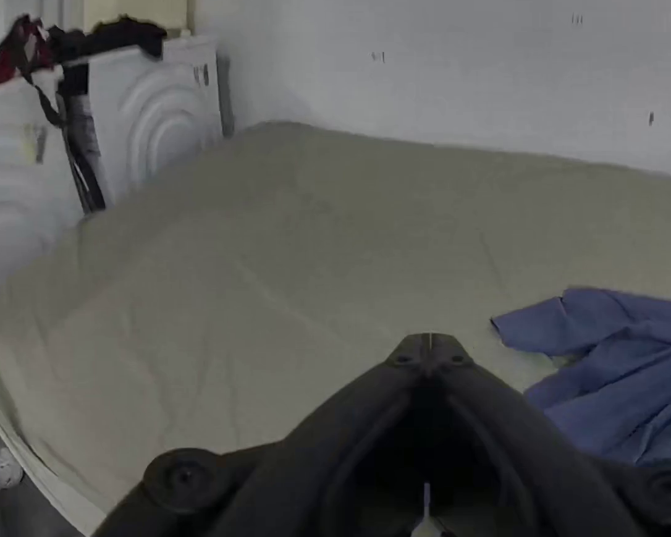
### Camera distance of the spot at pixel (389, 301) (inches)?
It's roughly 19 in from the lens.

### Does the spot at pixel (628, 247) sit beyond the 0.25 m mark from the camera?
Yes

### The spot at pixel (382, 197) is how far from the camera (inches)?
Depth: 28 in.

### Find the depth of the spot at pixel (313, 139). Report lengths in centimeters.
Close to 104 cm.

